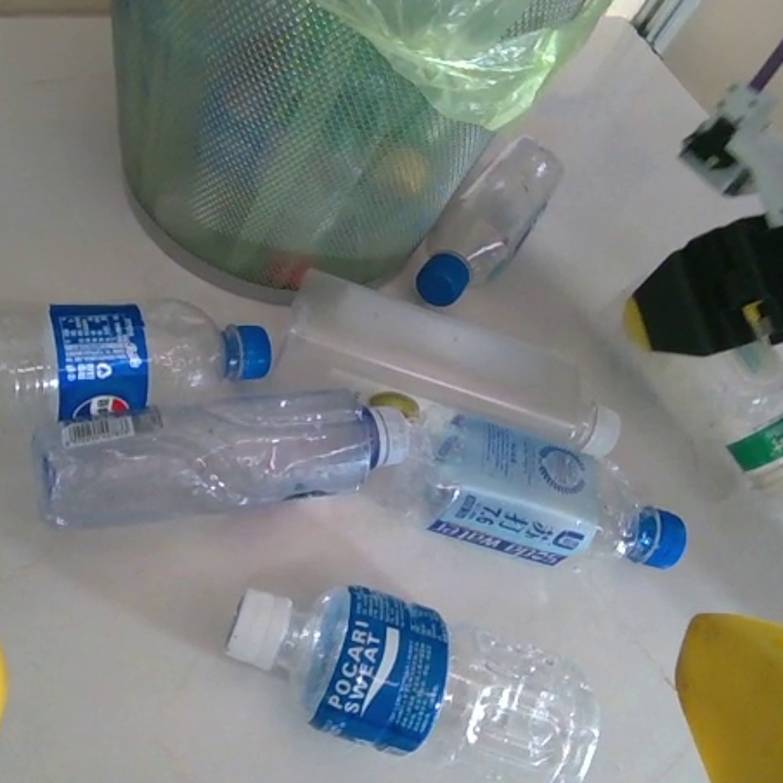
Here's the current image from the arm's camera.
The pale green bag at [468, 54] lies ahead of the gripper tips, along the gripper axis, by 22.6 cm.
Seen from the wrist camera, the pale green bag at [468, 54] is offset from the fingertips by 5.1 cm to the right.
The approach depth from the fingertips to the white-capped Pocari Sweat bottle at [413, 686] is about 12.9 cm.
With the gripper as reference, the white-capped Pocari Sweat bottle at [413, 686] sits to the right.
